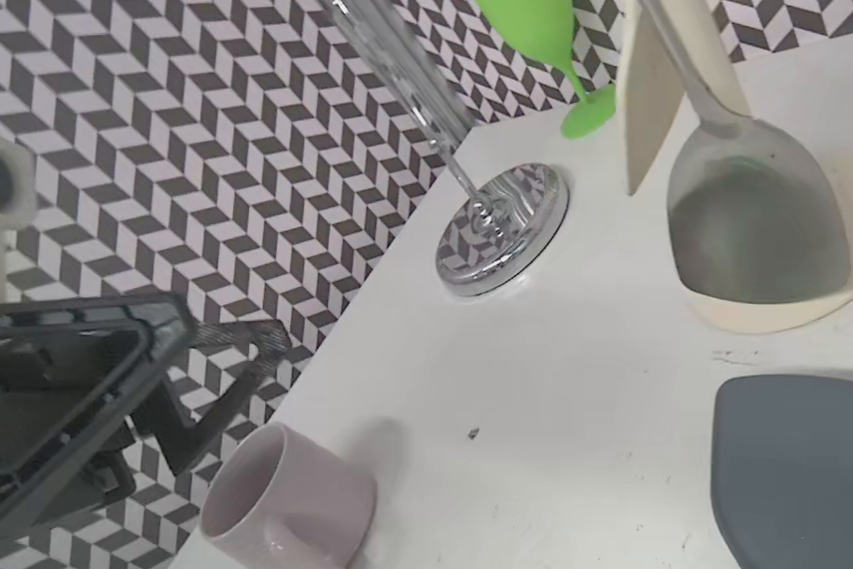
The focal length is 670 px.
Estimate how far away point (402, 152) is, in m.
0.86
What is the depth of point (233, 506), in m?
0.49
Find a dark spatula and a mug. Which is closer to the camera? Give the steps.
Dark spatula: pixel (816, 476), depth ≈ 28.7 cm
Mug: pixel (293, 506), depth ≈ 45.5 cm
Depths: 28.7 < 45.5
Answer: dark spatula
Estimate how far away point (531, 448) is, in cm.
43.8
